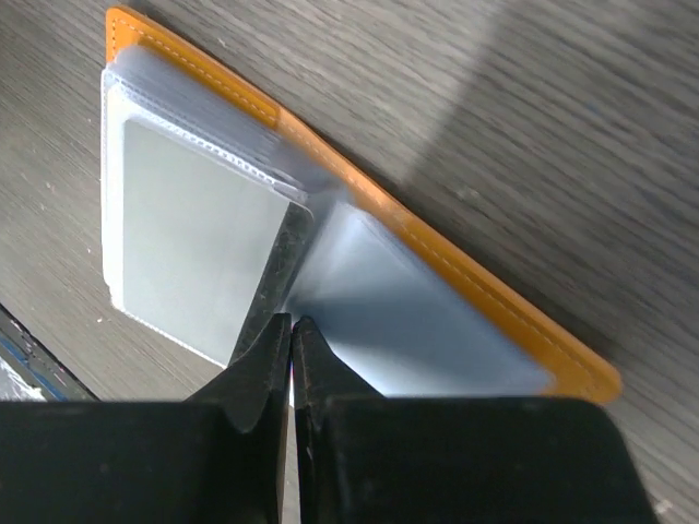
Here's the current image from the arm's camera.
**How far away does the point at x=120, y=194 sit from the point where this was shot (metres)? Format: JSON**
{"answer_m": 0.131}

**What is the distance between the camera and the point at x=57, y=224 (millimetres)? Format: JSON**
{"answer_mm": 223}

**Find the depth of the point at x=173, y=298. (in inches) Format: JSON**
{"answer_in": 6.1}

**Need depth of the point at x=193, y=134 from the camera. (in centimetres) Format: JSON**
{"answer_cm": 11.4}

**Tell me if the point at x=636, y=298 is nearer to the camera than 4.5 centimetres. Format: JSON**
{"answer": false}

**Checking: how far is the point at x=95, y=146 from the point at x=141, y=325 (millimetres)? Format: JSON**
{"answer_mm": 98}

